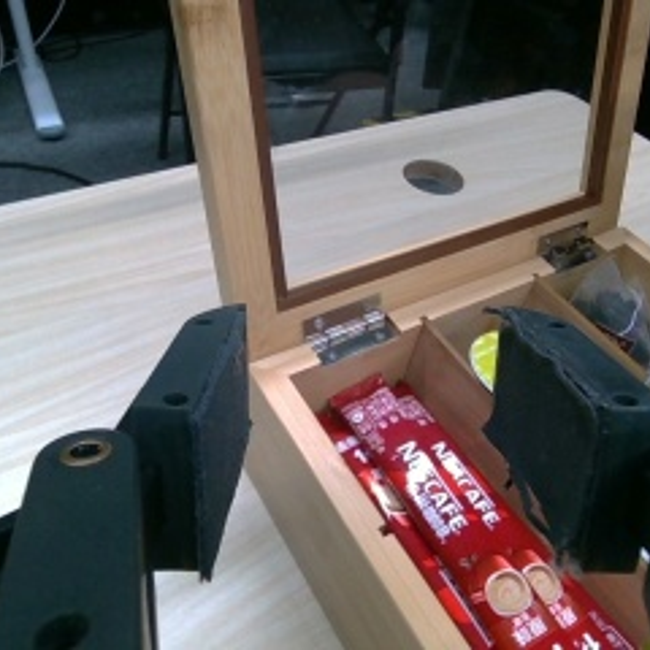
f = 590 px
Exceeds 40 millimeters in width: the hinge at (350,329)?
Answer:
No.
Tell which is farther away: the box at (534,201) or the hinge at (350,329).
Answer:
The box.
